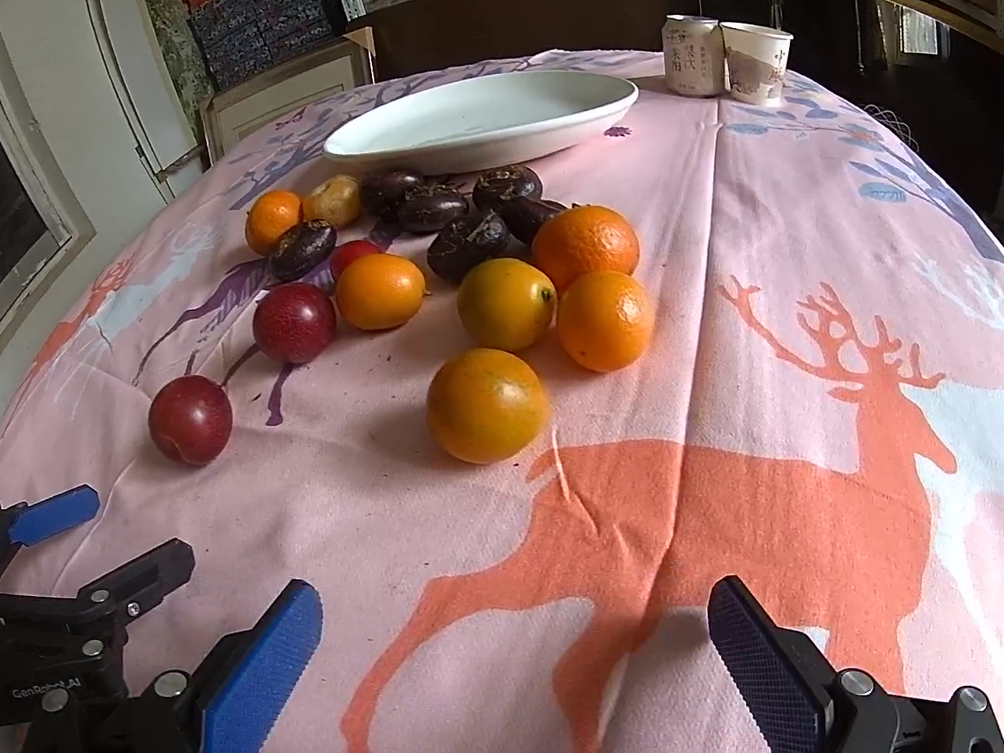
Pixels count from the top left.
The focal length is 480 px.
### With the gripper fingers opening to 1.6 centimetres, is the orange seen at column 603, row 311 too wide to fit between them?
yes

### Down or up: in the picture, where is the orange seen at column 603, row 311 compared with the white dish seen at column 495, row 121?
down

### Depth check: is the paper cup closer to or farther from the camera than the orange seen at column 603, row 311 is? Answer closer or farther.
farther

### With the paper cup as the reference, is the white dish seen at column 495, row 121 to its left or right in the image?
left

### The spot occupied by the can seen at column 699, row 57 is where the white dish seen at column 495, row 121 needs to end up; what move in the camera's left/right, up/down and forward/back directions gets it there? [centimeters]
right 19.7, up 9.3, back 2.6

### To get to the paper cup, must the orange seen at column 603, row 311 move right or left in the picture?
right

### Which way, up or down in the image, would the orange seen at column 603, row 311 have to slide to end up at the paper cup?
up

